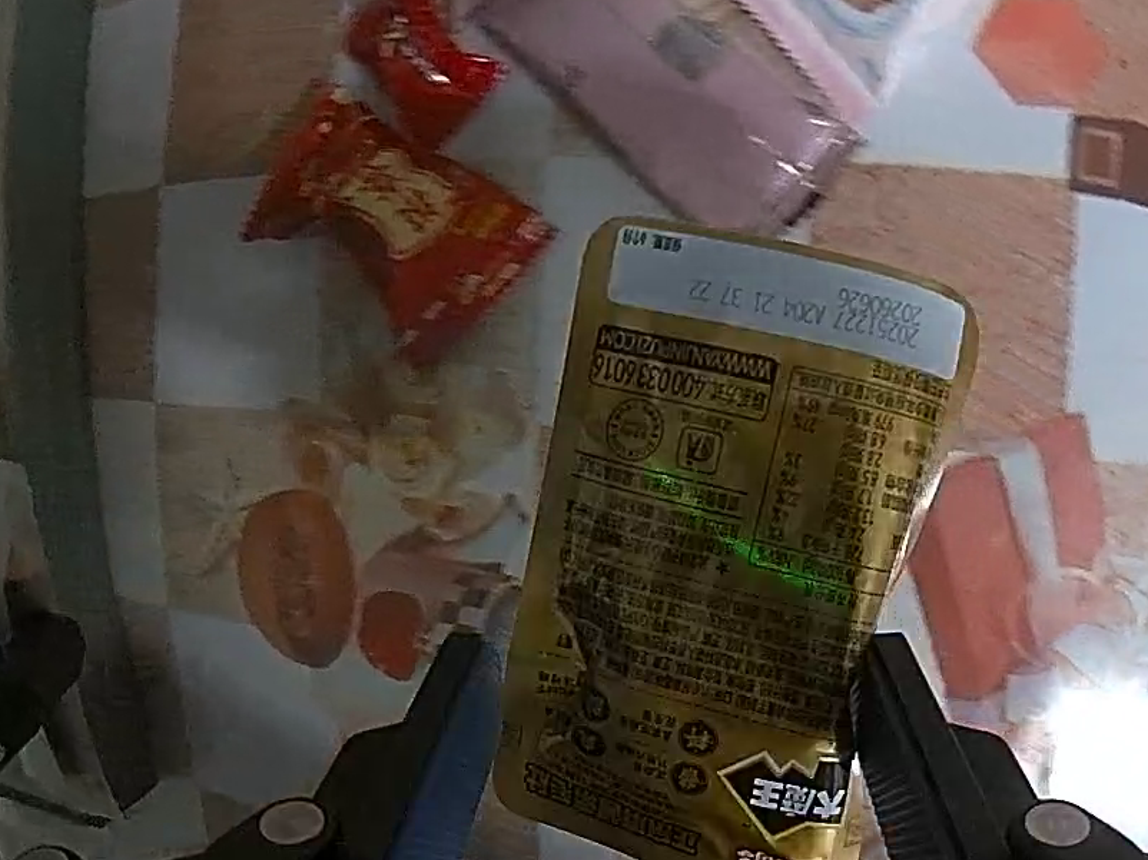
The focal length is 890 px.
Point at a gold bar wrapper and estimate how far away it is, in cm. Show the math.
Location: (757, 408)
Edge pixels: (536, 520), (882, 600)
Size in the image = √((882 − 536)² + (600 − 520)²) = 355 px
Real size ≈ 4.9 cm
Depth = focal length × real size / size in the image = 890 × 4.9 / 355 = 12.3 cm
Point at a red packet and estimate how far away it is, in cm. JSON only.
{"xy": [433, 233], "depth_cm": 20.8}
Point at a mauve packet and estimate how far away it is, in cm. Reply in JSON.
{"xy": [710, 123], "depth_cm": 19.7}
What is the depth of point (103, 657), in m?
0.25
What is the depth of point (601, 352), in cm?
12.2
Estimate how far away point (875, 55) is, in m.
0.19
